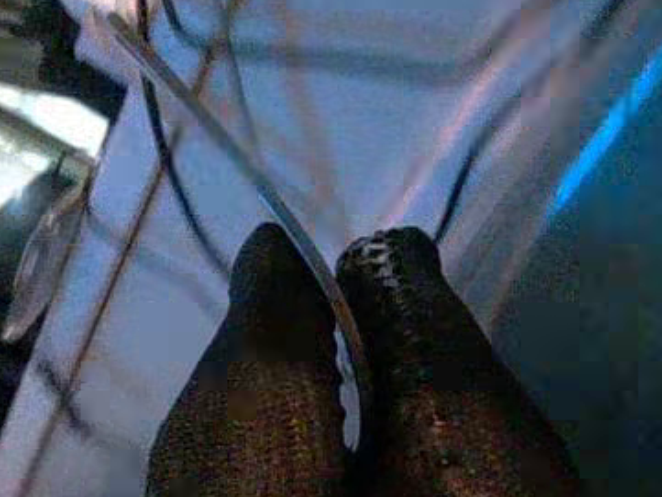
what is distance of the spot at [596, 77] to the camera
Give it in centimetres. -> 39.6
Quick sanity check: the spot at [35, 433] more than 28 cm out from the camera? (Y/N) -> Y
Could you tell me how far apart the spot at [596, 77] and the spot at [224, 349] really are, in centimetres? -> 37.3
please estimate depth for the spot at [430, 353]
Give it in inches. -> 2.8
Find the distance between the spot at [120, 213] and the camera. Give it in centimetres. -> 52.9
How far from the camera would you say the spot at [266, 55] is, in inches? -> 18.3
